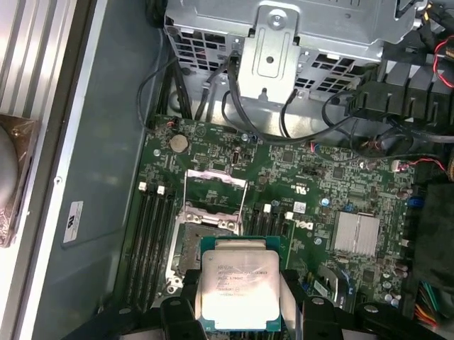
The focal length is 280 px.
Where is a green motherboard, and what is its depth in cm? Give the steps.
Position in the image: (336, 212)
Opposite edges: (130, 208), (402, 258)
Size in pixels = sqrt((402 - 130)**2 + (258 - 208)**2) = 277 px
Physical size ~ 30.6 cm
Depth = focal length * physical size / size in pixels = 280 * 30.6 / 277 = 30.9 cm
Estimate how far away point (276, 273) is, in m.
0.16
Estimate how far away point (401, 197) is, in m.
0.31
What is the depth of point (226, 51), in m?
0.28
